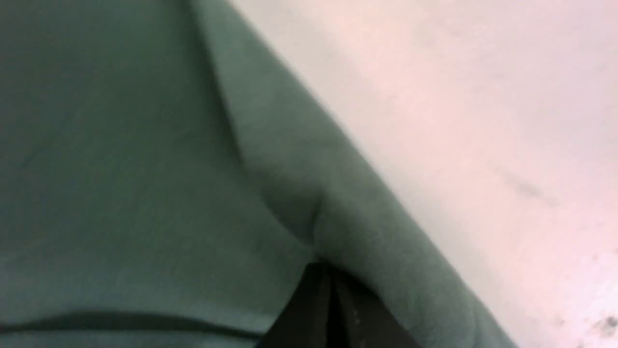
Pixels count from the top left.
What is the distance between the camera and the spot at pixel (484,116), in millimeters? 107 millimeters
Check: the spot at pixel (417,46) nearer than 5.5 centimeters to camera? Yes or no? no
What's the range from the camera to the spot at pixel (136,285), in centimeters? 12.4 centimeters
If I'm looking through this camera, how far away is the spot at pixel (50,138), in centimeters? 11.9 centimeters
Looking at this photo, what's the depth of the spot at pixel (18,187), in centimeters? 12.2 centimeters
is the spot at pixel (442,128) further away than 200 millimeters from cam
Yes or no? no
